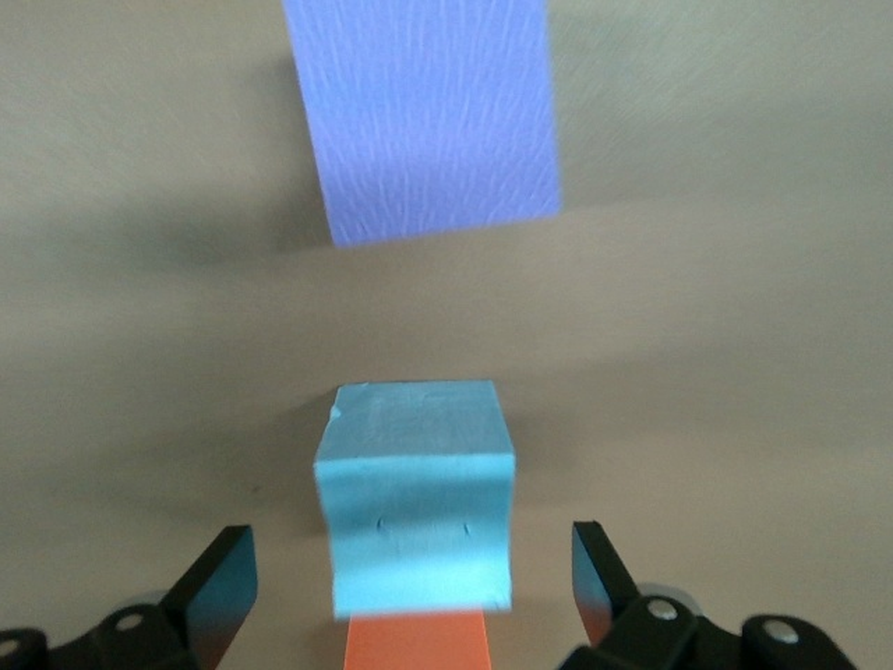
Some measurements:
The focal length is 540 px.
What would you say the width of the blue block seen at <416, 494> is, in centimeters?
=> About 5.6 centimeters
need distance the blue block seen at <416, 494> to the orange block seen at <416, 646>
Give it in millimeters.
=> About 118 millimeters
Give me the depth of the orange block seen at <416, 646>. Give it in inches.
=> About 9.2 inches
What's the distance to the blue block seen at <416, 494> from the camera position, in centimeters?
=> About 15.6 centimeters
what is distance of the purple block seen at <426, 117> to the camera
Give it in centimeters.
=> About 11.9 centimeters
